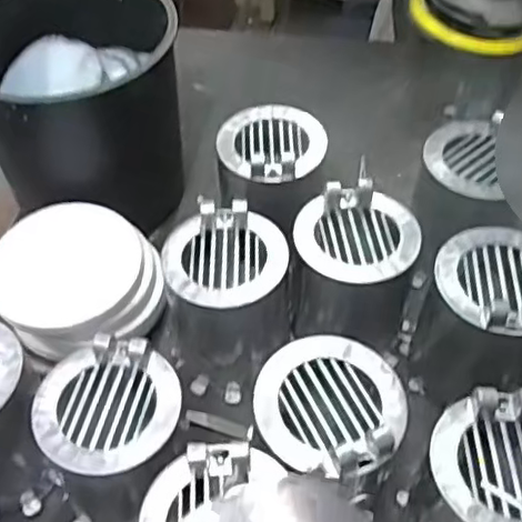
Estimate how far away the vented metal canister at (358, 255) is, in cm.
51.6
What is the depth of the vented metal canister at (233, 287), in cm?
50.4
